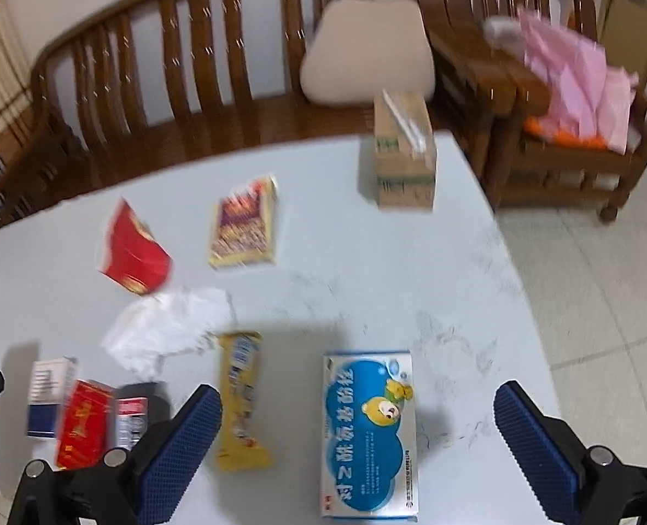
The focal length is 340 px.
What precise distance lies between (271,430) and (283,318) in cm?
9.1

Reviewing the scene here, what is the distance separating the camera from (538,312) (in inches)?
30.65

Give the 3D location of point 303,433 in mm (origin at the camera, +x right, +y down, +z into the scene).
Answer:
(-16, 117, 211)

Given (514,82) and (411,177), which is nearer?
(411,177)

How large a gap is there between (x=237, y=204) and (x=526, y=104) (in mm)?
631

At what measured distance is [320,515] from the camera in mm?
173

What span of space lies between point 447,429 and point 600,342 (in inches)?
33.30

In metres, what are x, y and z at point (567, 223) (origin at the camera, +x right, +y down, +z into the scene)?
(0.857, -0.163, 0.964)

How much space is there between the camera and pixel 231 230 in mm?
307

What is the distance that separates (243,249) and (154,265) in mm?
98

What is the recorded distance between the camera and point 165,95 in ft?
3.716

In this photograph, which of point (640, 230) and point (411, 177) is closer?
point (411, 177)

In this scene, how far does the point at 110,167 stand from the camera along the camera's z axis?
1.012 metres

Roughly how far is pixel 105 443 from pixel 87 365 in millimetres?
105

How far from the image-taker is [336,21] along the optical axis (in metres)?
0.860

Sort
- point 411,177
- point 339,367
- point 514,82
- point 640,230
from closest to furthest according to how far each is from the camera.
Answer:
point 339,367 → point 411,177 → point 514,82 → point 640,230

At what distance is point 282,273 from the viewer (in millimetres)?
299

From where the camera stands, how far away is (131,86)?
104.6 centimetres

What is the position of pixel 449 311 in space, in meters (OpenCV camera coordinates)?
(0.101, 0.038, 0.253)

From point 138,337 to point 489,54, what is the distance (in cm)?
91.3

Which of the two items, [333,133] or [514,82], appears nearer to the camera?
[514,82]

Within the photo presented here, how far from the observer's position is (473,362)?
0.735ft

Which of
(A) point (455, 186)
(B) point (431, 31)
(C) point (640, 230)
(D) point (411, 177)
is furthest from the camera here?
(C) point (640, 230)
